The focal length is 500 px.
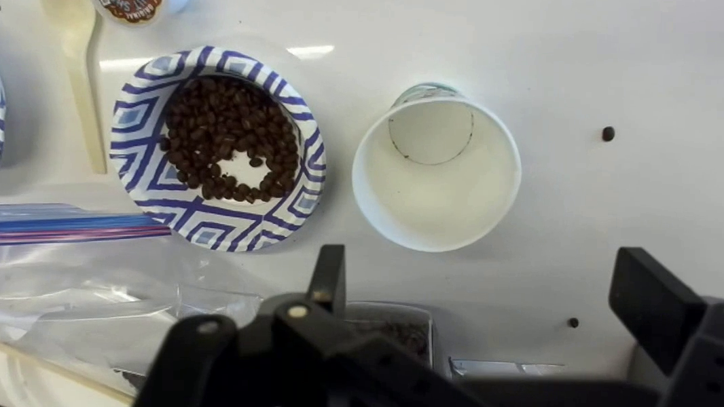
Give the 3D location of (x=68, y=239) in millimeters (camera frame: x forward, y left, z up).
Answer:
(394, 225, -28)

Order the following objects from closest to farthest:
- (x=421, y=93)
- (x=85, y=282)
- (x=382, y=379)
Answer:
1. (x=382, y=379)
2. (x=421, y=93)
3. (x=85, y=282)

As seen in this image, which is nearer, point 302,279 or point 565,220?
point 565,220

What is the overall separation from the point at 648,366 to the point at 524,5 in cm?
31.1

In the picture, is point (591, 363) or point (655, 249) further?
point (591, 363)

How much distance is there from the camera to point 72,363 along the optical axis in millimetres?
477

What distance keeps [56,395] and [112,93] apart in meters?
0.33

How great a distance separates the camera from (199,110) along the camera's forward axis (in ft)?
1.20

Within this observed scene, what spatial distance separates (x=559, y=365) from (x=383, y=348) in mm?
413

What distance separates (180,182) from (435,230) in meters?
0.21

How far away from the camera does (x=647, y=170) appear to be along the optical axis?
36.4 centimetres

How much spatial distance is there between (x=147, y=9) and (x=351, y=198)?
188mm

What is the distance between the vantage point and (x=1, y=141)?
0.36 metres

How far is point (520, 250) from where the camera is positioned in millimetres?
402

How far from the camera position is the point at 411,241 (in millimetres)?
277

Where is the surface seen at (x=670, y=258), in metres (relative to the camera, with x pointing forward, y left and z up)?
(0.392, -0.249, -0.044)

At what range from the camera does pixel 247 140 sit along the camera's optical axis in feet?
1.23

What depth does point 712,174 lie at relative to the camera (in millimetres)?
360

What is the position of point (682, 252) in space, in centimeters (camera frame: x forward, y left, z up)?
(38.8, -25.7, -3.9)

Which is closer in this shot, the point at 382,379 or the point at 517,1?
the point at 382,379

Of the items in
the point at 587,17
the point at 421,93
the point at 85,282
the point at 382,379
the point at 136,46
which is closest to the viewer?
the point at 382,379

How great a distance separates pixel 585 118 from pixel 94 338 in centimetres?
41.6

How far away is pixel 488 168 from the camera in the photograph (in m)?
0.31
